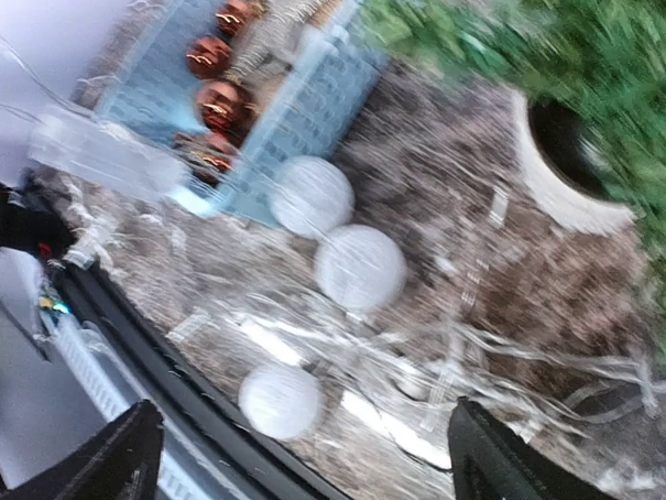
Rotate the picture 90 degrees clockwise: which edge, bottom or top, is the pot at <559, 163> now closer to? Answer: bottom
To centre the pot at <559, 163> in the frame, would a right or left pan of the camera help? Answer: right
